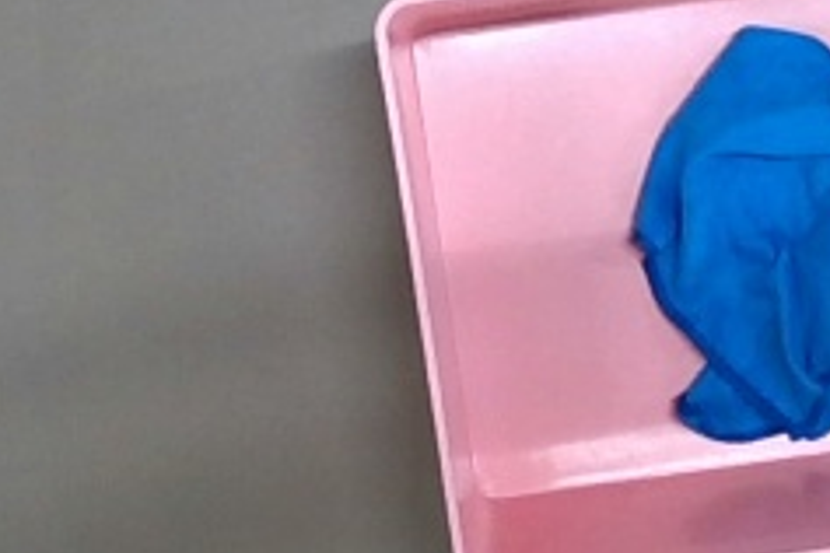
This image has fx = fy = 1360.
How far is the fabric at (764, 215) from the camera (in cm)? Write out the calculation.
True size ≈ 17.1 cm
Endpoints: (718, 59), (829, 431)
Size in pixels = √((829 - 718)² + (431 - 59)²) = 388 px
Distance from the camera = focal length × true size / size in pixels = 1360 × 17.1 / 388 = 59.9 cm
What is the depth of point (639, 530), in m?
0.585
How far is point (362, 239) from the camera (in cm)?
61.6
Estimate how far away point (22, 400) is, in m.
0.628
